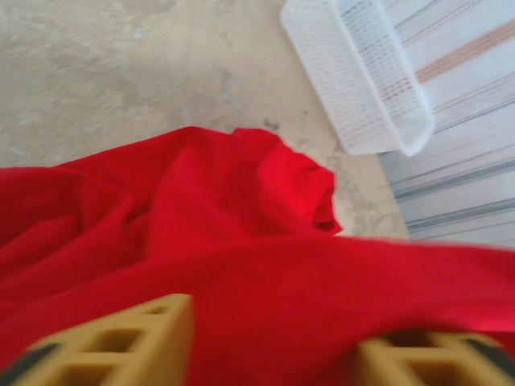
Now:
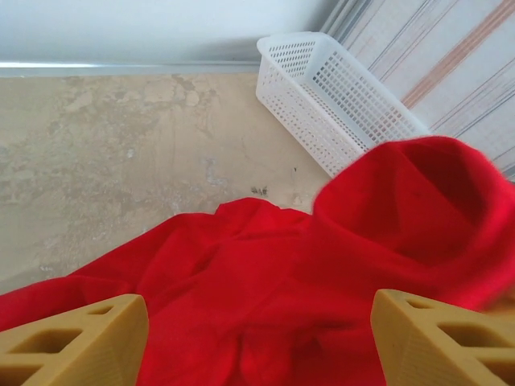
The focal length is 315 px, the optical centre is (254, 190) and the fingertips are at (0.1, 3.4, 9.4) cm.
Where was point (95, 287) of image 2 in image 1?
[95, 191]
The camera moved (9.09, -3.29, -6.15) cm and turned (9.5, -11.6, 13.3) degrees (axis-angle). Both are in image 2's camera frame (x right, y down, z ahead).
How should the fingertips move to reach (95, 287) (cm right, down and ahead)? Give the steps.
Match in image 1: (95, 191)
Lens distortion: small
Without the rotation = (95, 191) rotated by (-9.5, 11.6, -13.3) degrees = (176, 269)
Shift in x = 176 - 95 = 81 px
Pixels from centre = 176 - 254 = -78 px
Depth = (focal length * move right - pixels from centre * move ahead) / shift = (315 * 9.09 - (-78) * (-6.15)) / 81 = (2863.35 - 479.7) / 81 = 2383.65 / 81 = 29.4 cm
Right of the camera ≈ -15.0 cm
Down from the camera ≈ 9.1 cm
From the fingertips = (right, down, depth) - fingertips = (-15.0, 9.1, 29.4) - (0.1, 3.4, 9.4) = (-15.1, 5.7, 20.0) cm
Would the fingertips close on that exact spot? no
